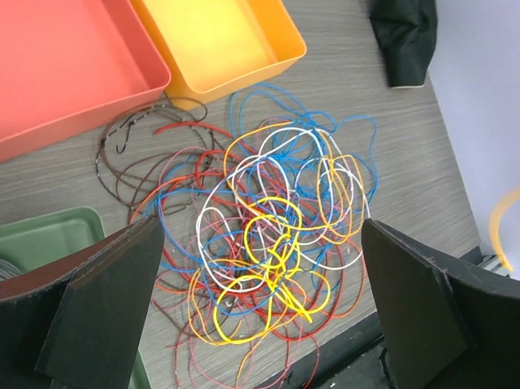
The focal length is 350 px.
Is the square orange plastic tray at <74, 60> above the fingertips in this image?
yes
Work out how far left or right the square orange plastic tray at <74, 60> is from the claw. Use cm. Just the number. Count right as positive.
-19.2
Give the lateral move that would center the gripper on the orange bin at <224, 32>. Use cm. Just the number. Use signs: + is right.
-5.2
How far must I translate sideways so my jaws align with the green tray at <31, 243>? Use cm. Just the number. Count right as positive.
-20.4
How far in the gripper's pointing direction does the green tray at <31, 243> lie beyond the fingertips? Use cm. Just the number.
7.2
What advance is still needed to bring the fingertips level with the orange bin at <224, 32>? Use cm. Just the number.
36.4
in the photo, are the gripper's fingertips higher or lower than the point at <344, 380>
higher
